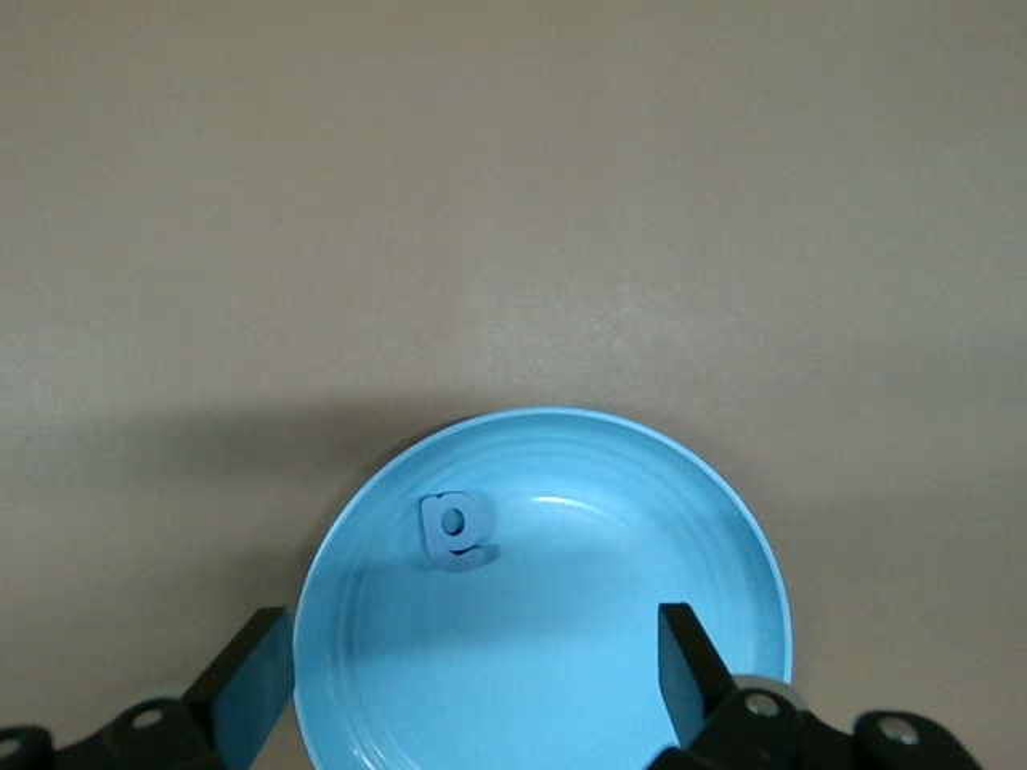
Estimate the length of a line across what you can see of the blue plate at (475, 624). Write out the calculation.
Actual size ~ 18.9 cm
Edges: (304, 588), (783, 588)
Apparent size = 783 - 304 = 479 px
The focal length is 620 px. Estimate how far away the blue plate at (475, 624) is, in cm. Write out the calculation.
Distance from the camera = focal length * actual size / apparent size = 620 * 18.9 / 479 = 24.5 cm
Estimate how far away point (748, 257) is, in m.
0.275
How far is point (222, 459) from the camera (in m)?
0.260
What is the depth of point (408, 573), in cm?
25.8
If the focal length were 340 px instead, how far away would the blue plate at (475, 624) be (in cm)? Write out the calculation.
Distance from the camera = focal length * actual size / apparent size = 340 * 18.9 / 479 = 13.4 cm
